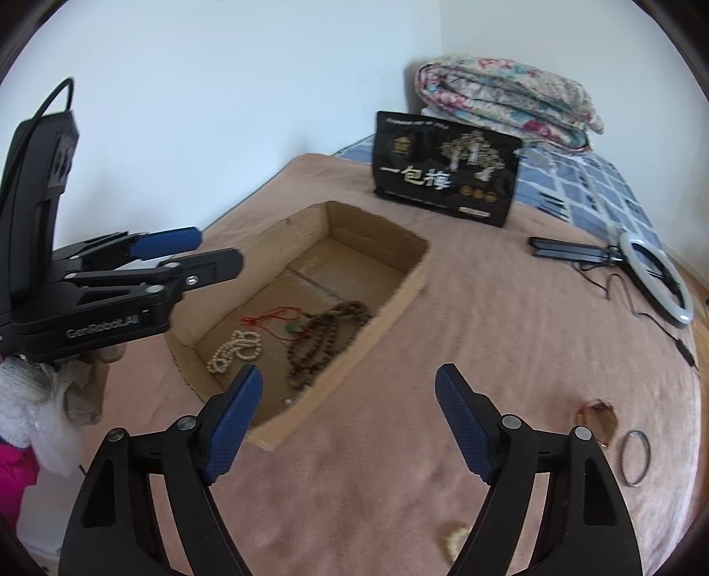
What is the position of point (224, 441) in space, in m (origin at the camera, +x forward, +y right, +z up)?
(0.071, -0.040, -0.047)

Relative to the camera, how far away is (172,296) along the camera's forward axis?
0.098 metres

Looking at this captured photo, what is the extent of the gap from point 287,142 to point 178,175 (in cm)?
26.6

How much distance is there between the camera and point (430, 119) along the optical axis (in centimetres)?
33.1

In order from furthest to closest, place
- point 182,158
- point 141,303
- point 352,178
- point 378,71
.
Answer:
point 378,71
point 352,178
point 182,158
point 141,303

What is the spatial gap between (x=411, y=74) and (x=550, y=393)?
45.66 inches

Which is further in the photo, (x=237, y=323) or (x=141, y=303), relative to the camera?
(x=237, y=323)

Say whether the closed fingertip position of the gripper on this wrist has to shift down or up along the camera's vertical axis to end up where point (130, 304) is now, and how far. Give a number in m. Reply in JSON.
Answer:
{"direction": "up", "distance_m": 0.033}

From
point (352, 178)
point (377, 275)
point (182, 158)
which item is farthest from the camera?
point (352, 178)

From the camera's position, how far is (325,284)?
323 mm

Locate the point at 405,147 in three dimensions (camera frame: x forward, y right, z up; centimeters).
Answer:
(37.3, 8.8, 22.8)

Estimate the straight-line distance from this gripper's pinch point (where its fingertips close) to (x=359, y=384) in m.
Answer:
0.124

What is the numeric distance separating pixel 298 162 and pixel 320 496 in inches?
23.63

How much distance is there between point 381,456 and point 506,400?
0.128m

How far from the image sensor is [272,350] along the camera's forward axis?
0.879 ft

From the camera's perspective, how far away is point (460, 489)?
16.8cm

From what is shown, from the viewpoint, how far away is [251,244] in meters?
0.300

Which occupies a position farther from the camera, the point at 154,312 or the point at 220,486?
the point at 220,486

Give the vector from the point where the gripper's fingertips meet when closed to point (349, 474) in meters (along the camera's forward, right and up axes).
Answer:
(0.060, 0.000, -0.111)

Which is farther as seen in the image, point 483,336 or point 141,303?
point 483,336

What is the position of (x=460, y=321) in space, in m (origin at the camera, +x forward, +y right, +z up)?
(0.278, 0.121, -0.029)

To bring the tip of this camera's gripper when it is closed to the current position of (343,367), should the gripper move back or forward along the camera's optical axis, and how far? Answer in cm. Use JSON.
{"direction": "forward", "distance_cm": 9.0}

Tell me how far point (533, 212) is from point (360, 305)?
384 millimetres

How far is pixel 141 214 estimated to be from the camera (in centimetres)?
33.1

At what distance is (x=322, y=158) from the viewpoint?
22.01 inches

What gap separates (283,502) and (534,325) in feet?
1.035

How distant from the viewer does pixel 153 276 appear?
10.1 cm
